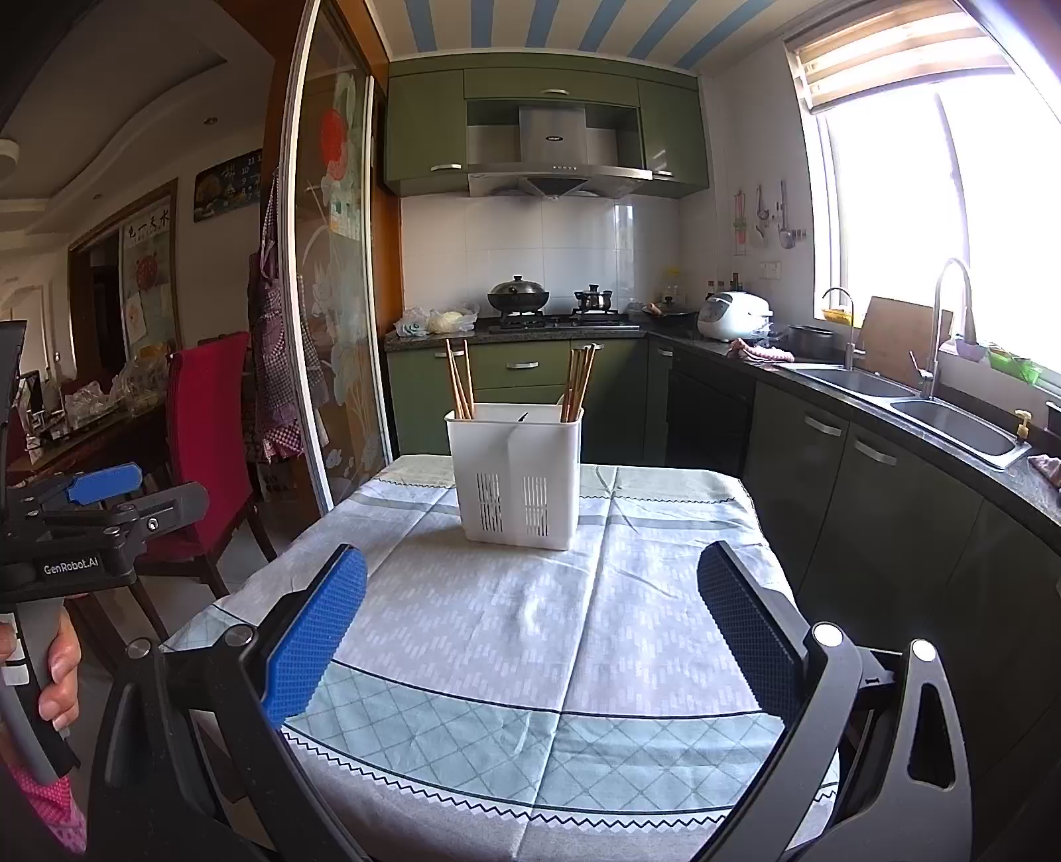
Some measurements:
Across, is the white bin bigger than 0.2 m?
no

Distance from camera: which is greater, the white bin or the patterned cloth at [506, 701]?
the white bin

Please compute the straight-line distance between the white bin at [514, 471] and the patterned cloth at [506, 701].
0.236 m

